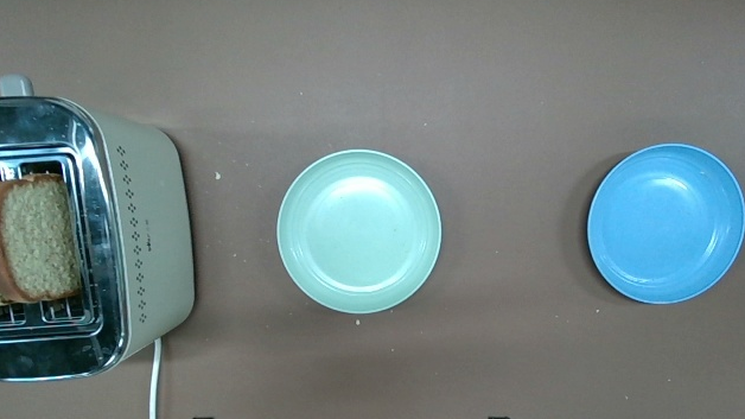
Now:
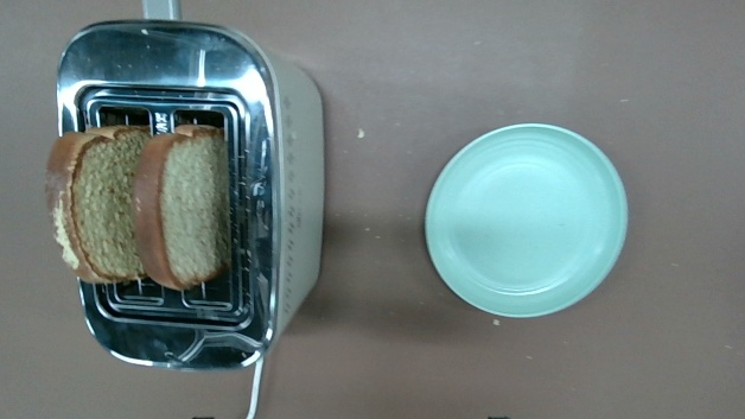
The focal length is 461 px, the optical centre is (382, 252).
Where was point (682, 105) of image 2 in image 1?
[471, 123]
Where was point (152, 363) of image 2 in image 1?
[22, 379]
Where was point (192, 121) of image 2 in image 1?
[39, 171]
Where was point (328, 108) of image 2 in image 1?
[187, 158]
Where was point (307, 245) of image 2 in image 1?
[168, 268]
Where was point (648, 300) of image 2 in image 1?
[481, 286]
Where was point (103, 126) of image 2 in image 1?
out of view
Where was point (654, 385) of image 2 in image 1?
[504, 359]
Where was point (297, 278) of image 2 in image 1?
[155, 294]
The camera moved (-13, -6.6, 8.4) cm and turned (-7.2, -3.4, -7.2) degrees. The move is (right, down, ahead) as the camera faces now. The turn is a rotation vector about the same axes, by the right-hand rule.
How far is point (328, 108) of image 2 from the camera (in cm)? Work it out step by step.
Same point in image 1: (187, 158)
Lens distortion: small
With the camera's turn undone = (187, 158) rotated by (7.2, 3.4, 7.2) degrees = (229, 76)
Parallax in x = 229 − 328 = -99 px
Pixels from centre = 229 − 382 = -153 px
Depth = (focal length × move right − pixels from centre × move ahead) / parallax = (461 × (-13) − (-153) × 8.4) / (-99) = (-5993 − (-1285.2)) / (-99) = -4707.8 / (-99) = 47.6 cm
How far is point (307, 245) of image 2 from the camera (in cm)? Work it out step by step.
Same point in image 1: (168, 268)
Lens distortion: small
With the camera's turn undone = (168, 268) rotated by (7.2, 3.4, 7.2) degrees = (202, 186)
Parallax in x = 202 − 307 = -105 px
Pixels from centre = 202 − 382 = -180 px
Depth = (focal length × move right − pixels from centre × move ahead) / parallax = (461 × (-13) − (-180) × 8.4) / (-105) = (-5993 − (-1512)) / (-105) = -4481 / (-105) = 42.7 cm
